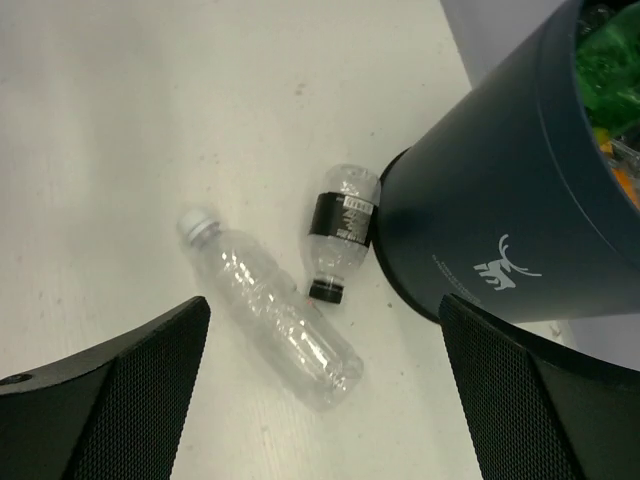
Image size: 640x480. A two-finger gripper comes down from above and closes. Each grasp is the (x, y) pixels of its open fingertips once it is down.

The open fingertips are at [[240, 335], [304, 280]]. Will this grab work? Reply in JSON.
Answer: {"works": true}

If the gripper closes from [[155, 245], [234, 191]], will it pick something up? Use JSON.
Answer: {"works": false, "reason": "off_balance"}

